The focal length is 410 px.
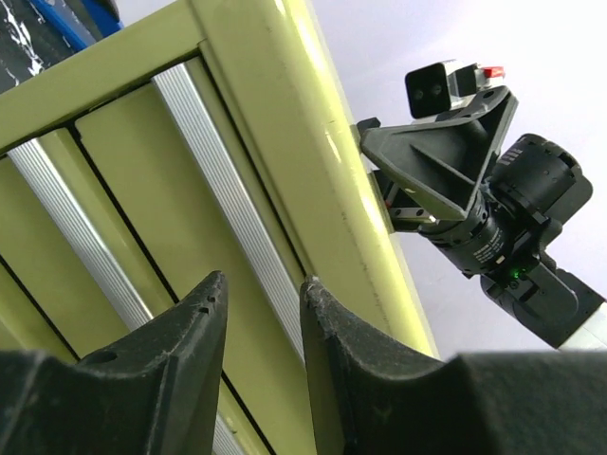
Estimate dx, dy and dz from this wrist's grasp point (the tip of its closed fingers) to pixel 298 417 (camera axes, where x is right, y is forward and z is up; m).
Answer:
(0.013, 0.021, -0.060)

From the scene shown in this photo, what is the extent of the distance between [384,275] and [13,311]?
0.452 feet

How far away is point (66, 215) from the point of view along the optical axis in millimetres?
123

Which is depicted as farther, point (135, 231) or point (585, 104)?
point (585, 104)

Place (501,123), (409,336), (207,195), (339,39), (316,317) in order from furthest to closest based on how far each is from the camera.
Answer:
(339,39) → (501,123) → (409,336) → (207,195) → (316,317)

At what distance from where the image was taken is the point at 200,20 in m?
0.11

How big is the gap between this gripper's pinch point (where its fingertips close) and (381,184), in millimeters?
206

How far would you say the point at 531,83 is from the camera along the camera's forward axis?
612 mm

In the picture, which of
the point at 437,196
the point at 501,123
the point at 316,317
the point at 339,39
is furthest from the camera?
the point at 339,39

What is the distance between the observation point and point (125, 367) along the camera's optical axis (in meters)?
0.06

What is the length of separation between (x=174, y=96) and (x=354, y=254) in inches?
2.95

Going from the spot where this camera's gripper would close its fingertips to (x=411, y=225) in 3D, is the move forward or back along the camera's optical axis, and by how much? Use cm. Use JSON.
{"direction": "forward", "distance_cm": 15.7}

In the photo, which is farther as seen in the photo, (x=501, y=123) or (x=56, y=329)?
(x=501, y=123)

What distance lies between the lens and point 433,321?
2.292 ft

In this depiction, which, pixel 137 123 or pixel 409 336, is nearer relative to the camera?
pixel 137 123

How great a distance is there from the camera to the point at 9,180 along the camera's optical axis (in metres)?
0.12

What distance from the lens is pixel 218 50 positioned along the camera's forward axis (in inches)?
4.44

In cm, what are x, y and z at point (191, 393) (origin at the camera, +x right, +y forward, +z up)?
(-2.3, 8.1, -3.4)

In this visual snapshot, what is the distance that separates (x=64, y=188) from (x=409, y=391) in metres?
0.12

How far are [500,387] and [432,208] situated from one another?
0.24 metres

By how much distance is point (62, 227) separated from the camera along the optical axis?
0.408 ft

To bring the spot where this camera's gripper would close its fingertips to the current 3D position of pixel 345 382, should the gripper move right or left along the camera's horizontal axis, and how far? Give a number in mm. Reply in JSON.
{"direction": "right", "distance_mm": 22}

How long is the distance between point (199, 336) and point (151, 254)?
0.182ft

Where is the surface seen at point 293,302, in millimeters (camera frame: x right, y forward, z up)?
(-4, 145, -27)

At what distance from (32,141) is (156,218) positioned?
0.04m

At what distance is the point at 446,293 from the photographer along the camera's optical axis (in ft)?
2.26

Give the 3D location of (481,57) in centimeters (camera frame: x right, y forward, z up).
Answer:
(25.1, 60.2, 24.1)
